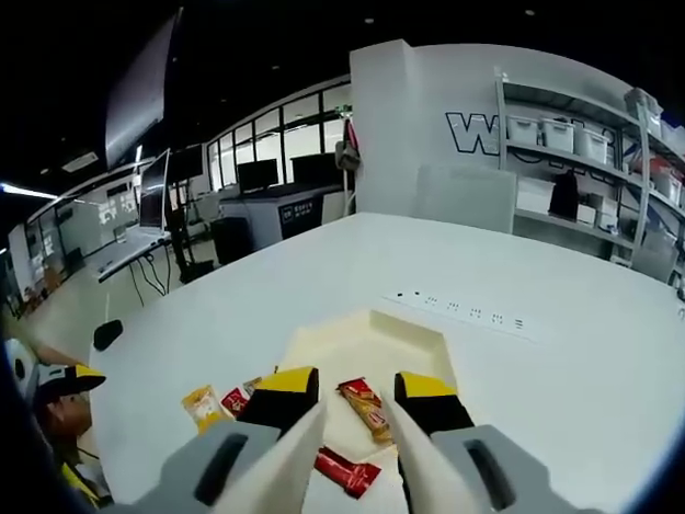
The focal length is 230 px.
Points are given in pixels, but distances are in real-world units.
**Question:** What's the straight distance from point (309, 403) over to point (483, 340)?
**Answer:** About 31.5 cm

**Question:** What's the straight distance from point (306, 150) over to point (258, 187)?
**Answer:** About 147.8 cm

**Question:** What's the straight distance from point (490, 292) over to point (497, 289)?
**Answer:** About 2.1 cm

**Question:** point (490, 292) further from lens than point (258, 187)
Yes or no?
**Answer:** No

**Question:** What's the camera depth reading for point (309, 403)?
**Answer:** About 7.1 cm

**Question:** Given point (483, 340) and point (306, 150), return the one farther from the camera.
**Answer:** Point (306, 150)

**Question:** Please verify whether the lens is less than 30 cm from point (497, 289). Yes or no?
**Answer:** No

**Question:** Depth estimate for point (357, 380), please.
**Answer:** About 22.9 cm

